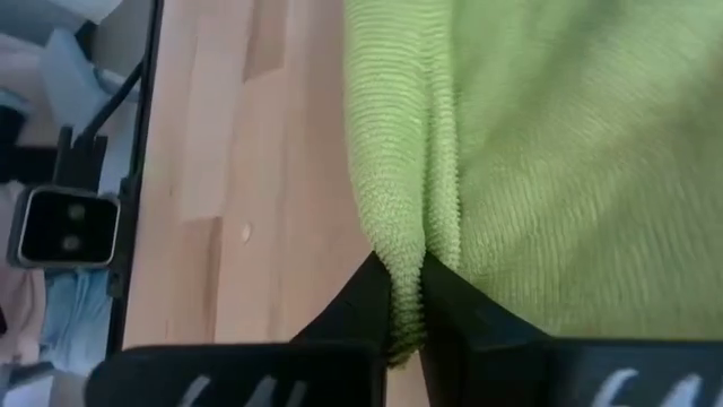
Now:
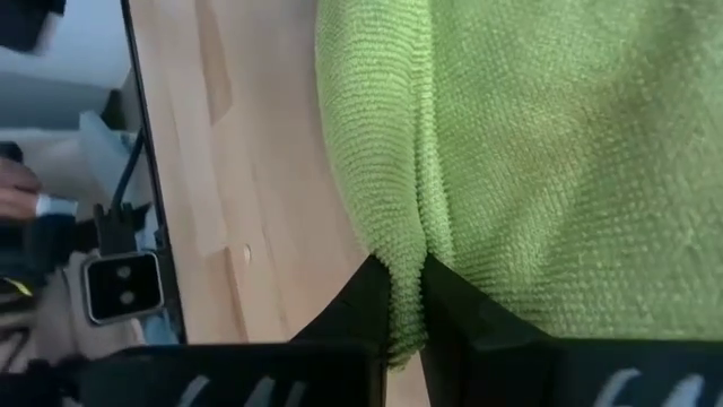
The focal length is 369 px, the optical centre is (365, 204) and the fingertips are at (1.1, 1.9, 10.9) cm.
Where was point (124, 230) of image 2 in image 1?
[90, 164]
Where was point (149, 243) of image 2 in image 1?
[112, 189]
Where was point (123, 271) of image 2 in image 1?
[76, 211]
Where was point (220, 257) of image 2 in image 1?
[207, 226]
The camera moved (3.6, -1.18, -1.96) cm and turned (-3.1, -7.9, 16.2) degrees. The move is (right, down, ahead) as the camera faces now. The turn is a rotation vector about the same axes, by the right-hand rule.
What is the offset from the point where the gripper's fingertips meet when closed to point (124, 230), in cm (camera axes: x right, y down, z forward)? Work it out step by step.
In image 1: (90, 164)
Lens distortion: small
With the camera's turn undone = (90, 164) rotated by (3.1, 7.9, -16.2) degrees = (158, 213)
Parallax in x = 158 - 124 = 34 px
Pixels from centre = 158 - 365 = -207 px
Depth = (focal length * move right - pixels from centre * move ahead) / parallax = (369 * 3.6 - (-207) * (-1.96)) / 34 = (1328.4 - 405.72) / 34 = 922.68 / 34 = 27.1 cm
Right of the camera: about -17.9 cm
Down from the camera: about 1.9 cm
Offset = (right, down, depth) - fingertips = (-17.9, 1.9, 27.1) - (1.1, 1.9, 10.9) = (-19.0, 0.0, 16.2) cm
Between the fingers? no
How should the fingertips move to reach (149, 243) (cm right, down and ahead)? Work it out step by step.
In image 1: (112, 189)
Lens distortion: small
With the camera's turn undone = (112, 189) rotated by (3.1, 7.9, -16.2) degrees = (183, 230)
Parallax in x = 183 - 149 = 34 px
Pixels from centre = 183 - 365 = -182 px
Depth = (focal length * move right - pixels from centre * move ahead) / parallax = (369 * 3.6 - (-182) * (-1.96)) / 34 = (1328.4 - 356.72) / 34 = 971.68 / 34 = 28.6 cm
Right of the camera: about -16.9 cm
Down from the camera: about 3.0 cm
Offset = (right, down, depth) - fingertips = (-16.9, 3.0, 28.6) - (1.1, 1.9, 10.9) = (-18.0, 1.1, 17.7) cm
Between the fingers? no
